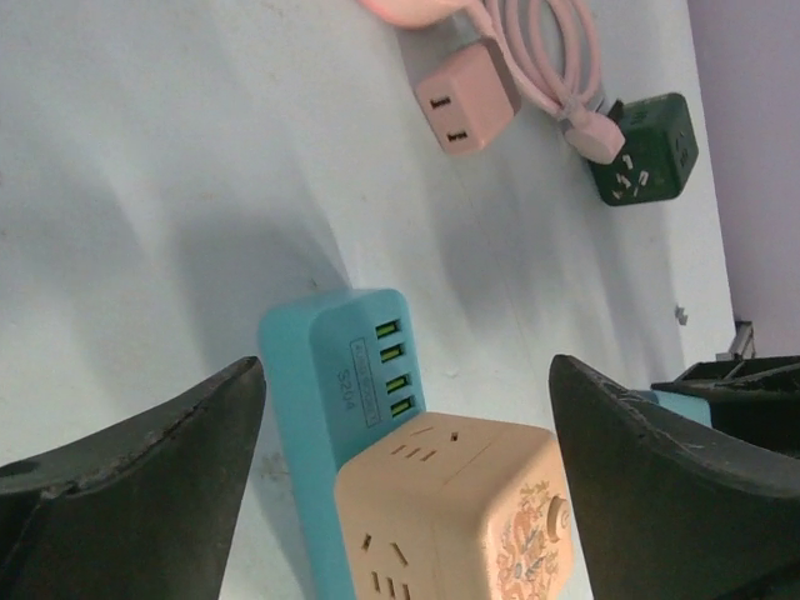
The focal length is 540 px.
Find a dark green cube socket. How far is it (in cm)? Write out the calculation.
Position in the image: (644, 178)
Edges: (631, 102), (655, 201)
Apparent size = sqrt((655 - 631)^2 + (201 - 102)^2) = 102 px
Real size: about 7.1 cm
Distance = focal length * real size / apparent size = 540 * 7.1 / 102 = 37.6 cm
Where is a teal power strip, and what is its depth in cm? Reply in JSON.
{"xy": [335, 338], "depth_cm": 18.2}
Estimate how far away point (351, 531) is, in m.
0.166
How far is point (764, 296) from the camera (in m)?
0.691
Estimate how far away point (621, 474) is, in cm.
9.8
